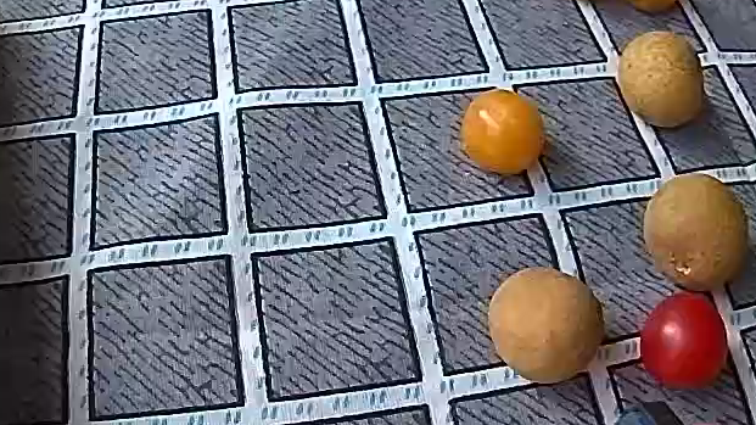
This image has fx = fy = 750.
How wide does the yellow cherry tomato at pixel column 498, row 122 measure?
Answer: Around 0.8 in.
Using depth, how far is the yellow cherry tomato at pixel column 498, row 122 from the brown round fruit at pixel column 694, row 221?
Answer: Around 2.1 in.
